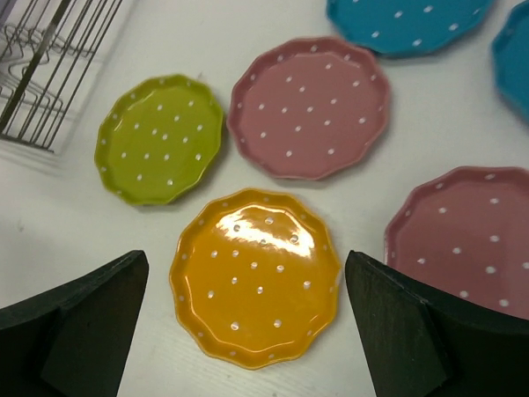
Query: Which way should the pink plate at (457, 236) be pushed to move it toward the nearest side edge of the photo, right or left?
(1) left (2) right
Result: 2
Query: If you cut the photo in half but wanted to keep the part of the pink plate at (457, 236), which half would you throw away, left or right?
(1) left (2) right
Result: 1
